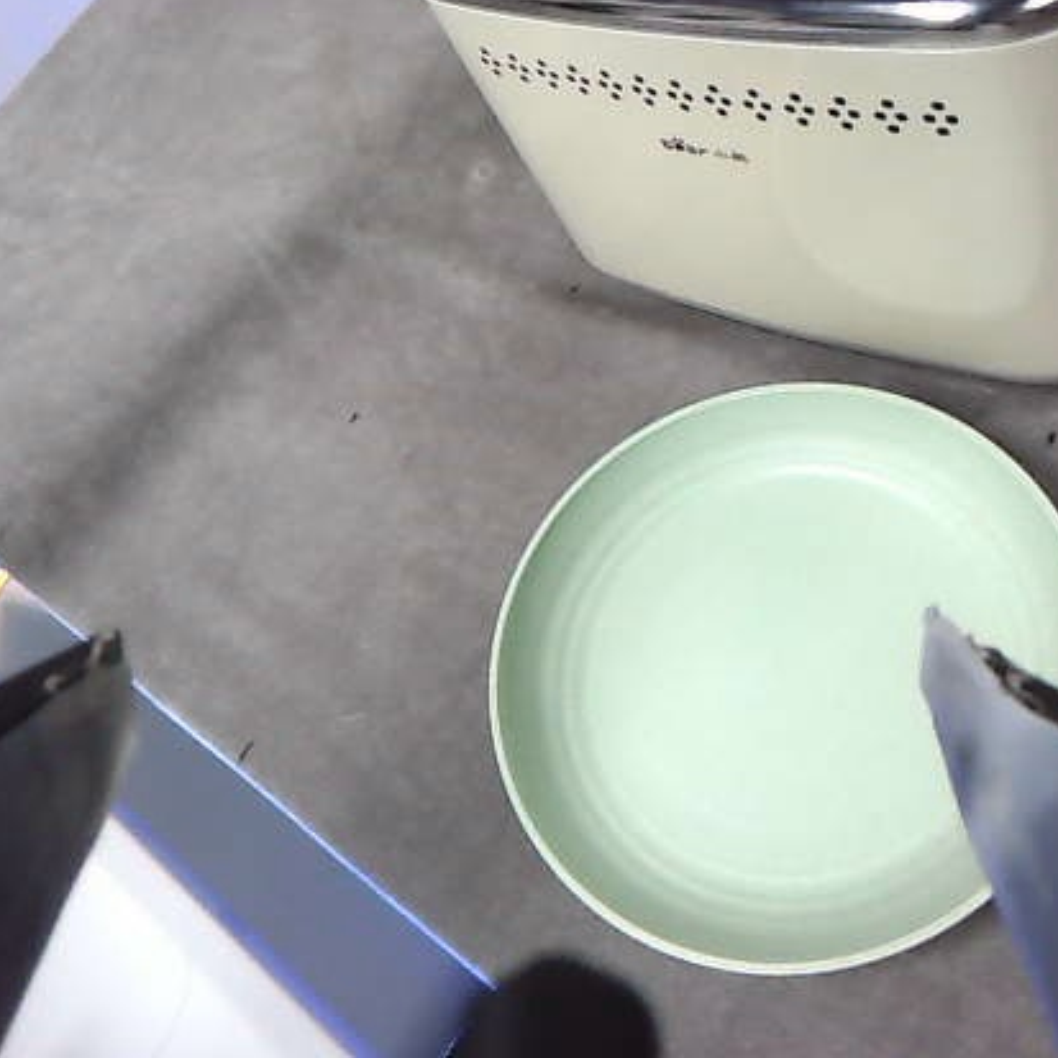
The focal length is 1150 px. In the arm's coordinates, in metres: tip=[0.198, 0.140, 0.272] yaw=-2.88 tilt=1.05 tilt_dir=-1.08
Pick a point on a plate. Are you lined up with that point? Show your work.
Plate: at (800, 677)
Where the gripper would land if it went straight down: (863, 1042)
Error right in the picture ≈ -0.003 m
Error up in the picture ≈ 0.109 m
Picture right, in the arm's axes = (cos(yaw), sin(yaw)) = (cos(-2.88), sin(-2.88)) = (-0.966, -0.259)
Picture up, in the arm's axes = (-sin(yaw), cos(yaw)) = (0.259, -0.966)
Move = error right * picture right + error up * picture up = -0.003 * (-0.966, -0.259) + 0.109 * (0.259, -0.966) = (0.031, -0.105) m
Goal = tip + move = (0.198, 0.140) + (0.031, -0.105) = (0.229, 0.035) m
Distance to move = sqrt(0.031^2 + (-0.105)^2) = 0.109 m
Lined up (within 0.02 m)? 0.109 >= 0.02, so no
